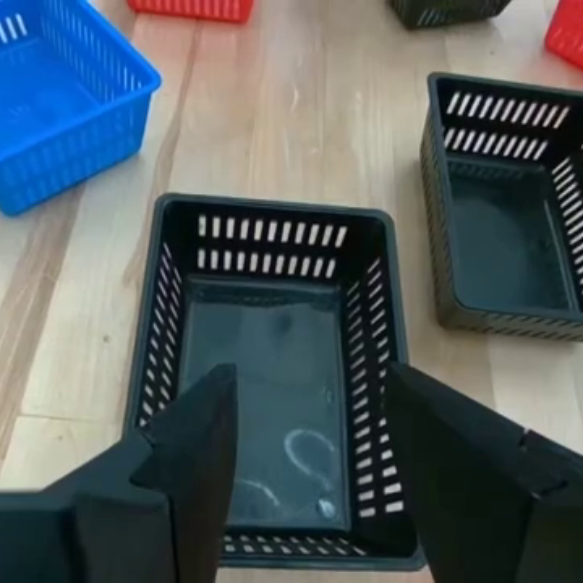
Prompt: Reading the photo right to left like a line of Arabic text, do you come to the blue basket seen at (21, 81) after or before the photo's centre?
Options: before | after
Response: after

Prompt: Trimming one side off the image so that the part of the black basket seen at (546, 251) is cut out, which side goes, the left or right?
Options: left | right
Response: right

